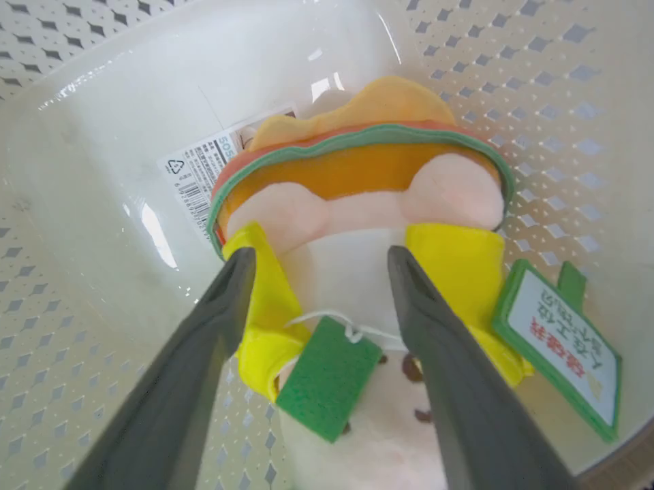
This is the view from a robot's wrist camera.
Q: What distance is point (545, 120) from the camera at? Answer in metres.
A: 0.137 m
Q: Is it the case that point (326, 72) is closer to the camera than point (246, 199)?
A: No
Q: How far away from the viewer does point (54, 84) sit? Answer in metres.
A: 0.180 m
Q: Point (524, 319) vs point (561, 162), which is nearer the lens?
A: Point (524, 319)
